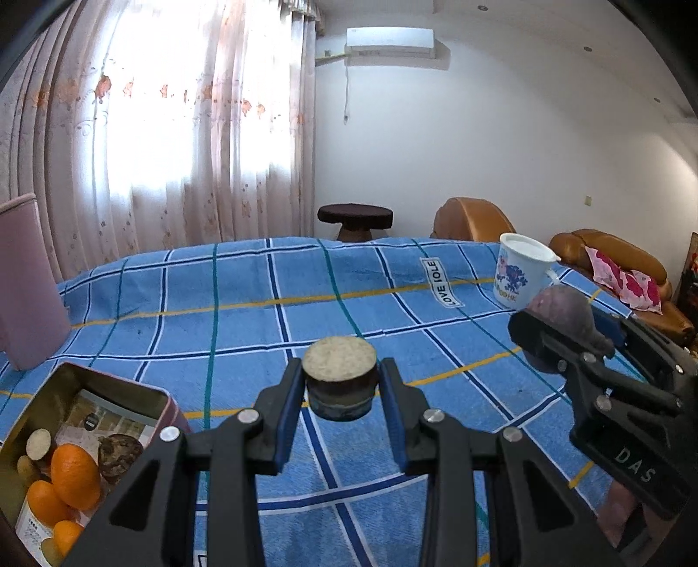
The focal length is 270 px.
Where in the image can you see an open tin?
[109, 386]

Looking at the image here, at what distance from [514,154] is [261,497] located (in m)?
2.789

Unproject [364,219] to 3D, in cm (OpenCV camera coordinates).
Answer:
(17.8, -59.7, 194.8)

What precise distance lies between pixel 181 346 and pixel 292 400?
22.0 centimetres

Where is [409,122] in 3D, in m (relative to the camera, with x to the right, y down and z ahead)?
(0.617, -1.582, 1.971)

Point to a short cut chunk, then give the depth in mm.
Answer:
(340, 384), 100 mm

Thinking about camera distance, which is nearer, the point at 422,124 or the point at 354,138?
the point at 422,124

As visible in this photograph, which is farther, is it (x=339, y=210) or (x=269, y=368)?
(x=339, y=210)

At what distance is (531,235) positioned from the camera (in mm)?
2095

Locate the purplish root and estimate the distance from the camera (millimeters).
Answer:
(562, 312), 96 millimeters

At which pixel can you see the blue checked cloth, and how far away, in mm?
(244,305), 315 mm

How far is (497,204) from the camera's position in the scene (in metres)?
2.079

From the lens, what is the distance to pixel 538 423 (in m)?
0.163

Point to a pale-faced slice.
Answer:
[38, 442]

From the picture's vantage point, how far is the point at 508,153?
1.838 m

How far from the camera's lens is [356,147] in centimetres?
219.1

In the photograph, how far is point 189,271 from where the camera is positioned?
318 mm

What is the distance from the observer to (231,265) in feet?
1.093

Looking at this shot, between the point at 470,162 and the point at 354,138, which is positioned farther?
the point at 354,138

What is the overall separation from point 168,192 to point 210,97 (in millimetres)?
517

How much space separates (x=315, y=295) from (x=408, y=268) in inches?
5.44
